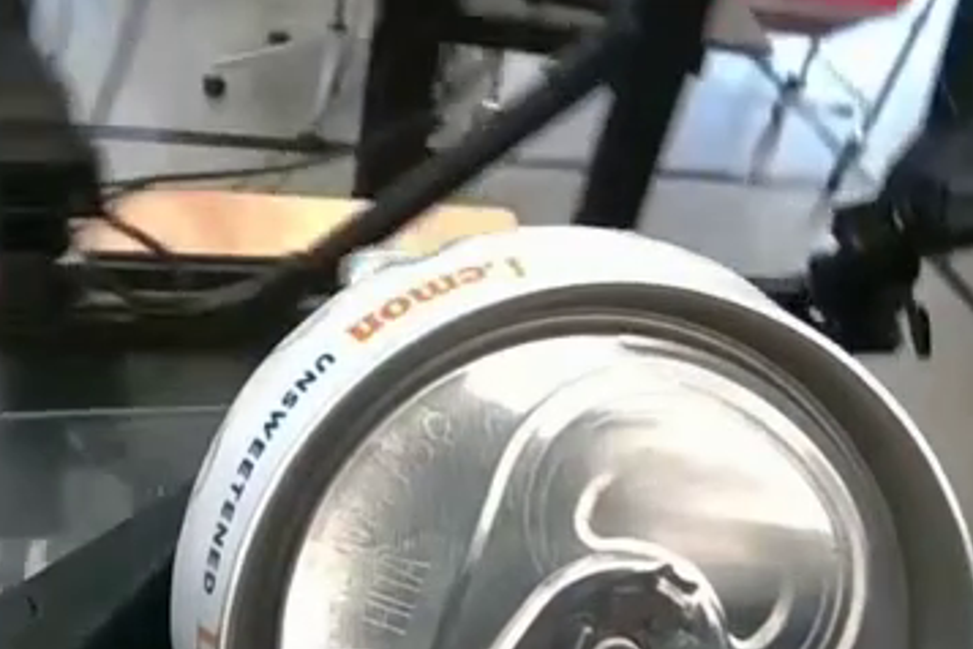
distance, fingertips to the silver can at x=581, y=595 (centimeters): 5
